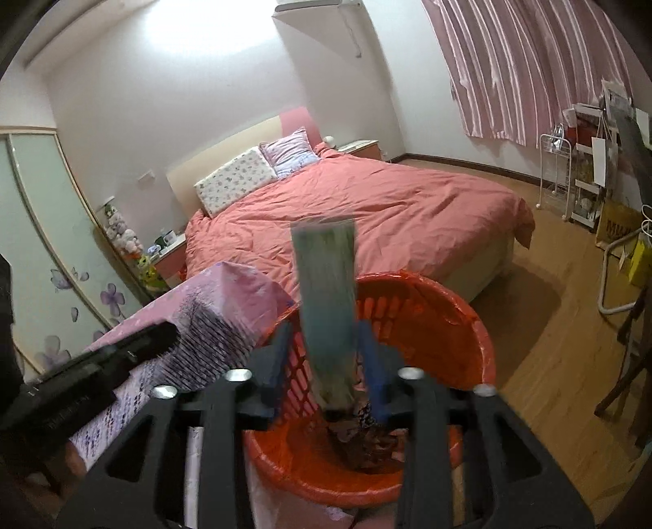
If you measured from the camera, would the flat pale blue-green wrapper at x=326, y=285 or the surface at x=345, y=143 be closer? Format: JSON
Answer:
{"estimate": "flat pale blue-green wrapper at x=326, y=285"}
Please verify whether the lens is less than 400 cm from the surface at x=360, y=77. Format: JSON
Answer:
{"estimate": true}
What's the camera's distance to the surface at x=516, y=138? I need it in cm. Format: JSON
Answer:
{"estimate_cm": 138}
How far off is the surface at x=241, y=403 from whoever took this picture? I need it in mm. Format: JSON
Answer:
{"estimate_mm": 68}
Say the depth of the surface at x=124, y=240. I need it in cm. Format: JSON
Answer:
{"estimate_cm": 164}
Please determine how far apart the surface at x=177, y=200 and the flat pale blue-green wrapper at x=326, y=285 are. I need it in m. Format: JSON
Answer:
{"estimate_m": 2.26}
